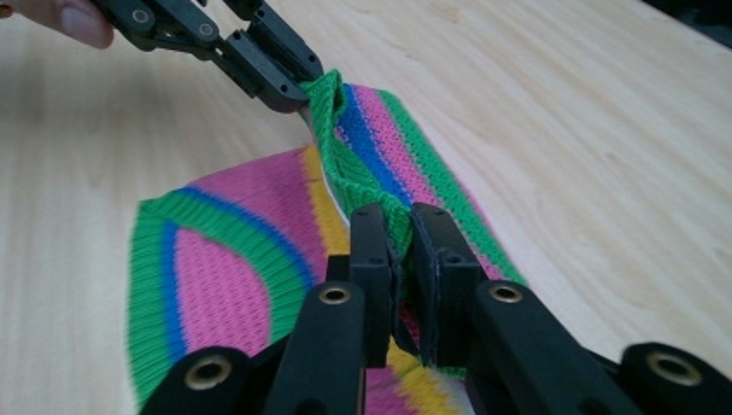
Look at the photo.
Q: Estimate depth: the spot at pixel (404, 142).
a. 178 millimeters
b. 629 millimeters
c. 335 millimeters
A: a
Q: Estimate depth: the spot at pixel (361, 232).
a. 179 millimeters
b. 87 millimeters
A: b
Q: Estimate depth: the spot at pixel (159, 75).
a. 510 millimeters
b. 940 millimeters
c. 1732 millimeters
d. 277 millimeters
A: d
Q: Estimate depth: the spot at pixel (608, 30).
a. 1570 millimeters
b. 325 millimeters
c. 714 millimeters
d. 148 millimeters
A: b
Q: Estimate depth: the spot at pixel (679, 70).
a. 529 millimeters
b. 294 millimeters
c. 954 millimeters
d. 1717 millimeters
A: b
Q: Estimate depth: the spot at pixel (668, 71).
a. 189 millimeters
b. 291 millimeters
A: b
